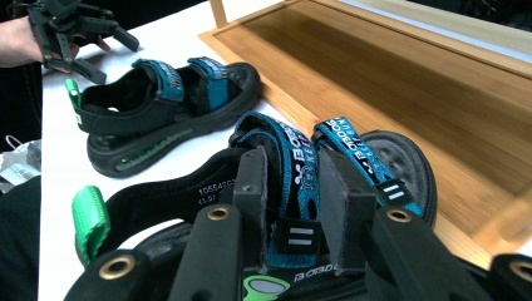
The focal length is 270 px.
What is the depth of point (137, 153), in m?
0.26
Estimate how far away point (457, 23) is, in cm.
36.0
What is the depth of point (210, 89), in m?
0.27
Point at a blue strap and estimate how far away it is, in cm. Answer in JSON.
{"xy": [210, 68], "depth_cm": 25.9}
